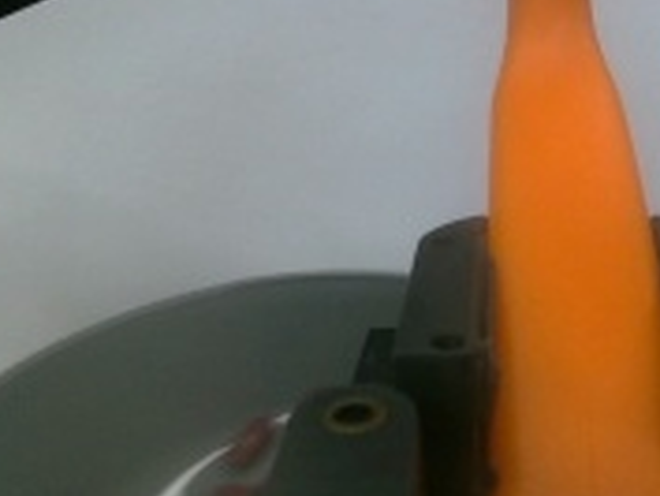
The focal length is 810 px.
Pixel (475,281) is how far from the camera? about 9.1 centimeters
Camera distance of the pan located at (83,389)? about 19.7 centimeters
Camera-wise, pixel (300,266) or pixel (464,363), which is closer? pixel (464,363)
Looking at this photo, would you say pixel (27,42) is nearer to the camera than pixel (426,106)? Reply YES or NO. NO
